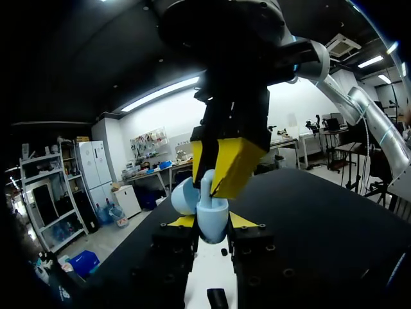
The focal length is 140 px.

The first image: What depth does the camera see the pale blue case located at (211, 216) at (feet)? 0.3 feet.
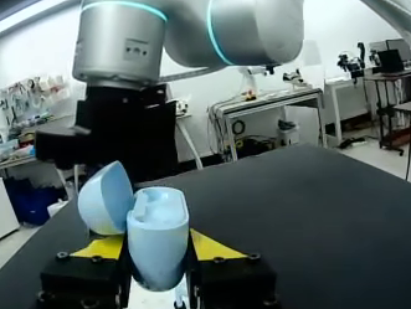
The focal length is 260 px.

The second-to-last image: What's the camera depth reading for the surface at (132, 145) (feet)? 10.8 feet.
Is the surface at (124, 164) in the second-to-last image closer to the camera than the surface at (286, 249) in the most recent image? No.
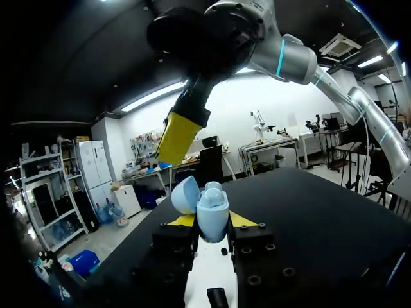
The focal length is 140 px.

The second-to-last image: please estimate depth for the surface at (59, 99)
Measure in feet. 9.4 feet.
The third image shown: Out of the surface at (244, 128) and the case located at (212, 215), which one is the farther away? The surface at (244, 128).
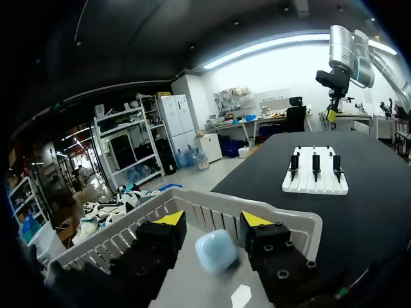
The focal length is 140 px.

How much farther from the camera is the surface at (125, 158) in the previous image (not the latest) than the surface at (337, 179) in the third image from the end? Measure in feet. 9.4 feet.
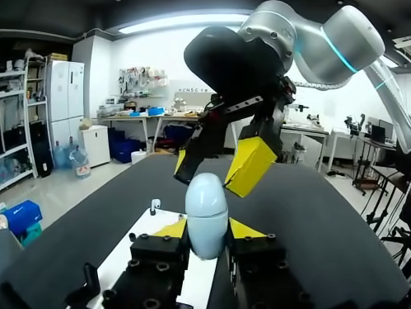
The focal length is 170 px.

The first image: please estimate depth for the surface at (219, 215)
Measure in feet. 0.3 feet.
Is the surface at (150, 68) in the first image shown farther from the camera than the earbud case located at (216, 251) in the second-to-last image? Yes.
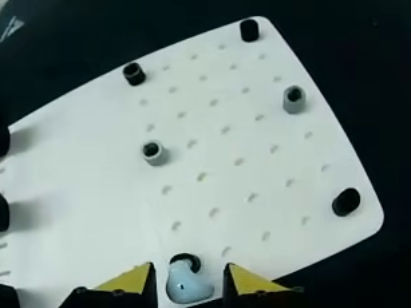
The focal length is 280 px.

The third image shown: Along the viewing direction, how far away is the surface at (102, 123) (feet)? 8.7 feet.
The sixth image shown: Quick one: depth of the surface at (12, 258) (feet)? 0.5 feet.
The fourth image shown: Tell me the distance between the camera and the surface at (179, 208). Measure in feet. 0.8 feet.
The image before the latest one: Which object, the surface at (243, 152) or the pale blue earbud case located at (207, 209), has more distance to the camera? The surface at (243, 152).
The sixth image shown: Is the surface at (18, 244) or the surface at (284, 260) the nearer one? The surface at (284, 260).
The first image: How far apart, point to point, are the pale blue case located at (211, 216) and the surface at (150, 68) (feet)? 11.6 feet.
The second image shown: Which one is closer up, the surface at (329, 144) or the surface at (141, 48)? The surface at (141, 48).
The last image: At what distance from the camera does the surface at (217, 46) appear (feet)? 0.6 feet.
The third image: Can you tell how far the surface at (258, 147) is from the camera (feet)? 7.1 feet.
